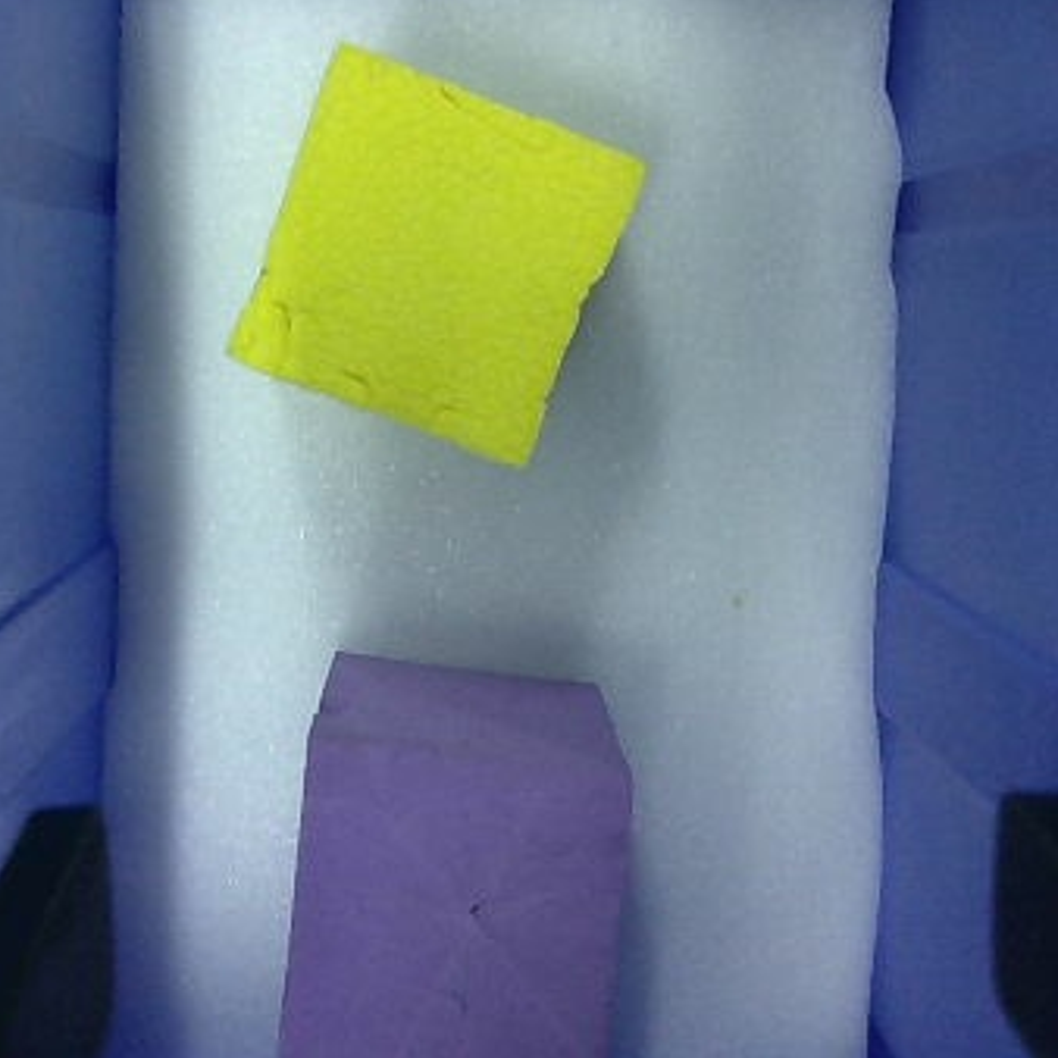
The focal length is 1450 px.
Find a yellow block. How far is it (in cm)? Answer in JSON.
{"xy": [452, 220], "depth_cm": 25.7}
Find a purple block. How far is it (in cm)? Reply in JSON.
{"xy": [464, 796], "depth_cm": 25.9}
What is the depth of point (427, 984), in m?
0.26
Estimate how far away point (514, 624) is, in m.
0.32
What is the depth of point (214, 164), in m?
0.32
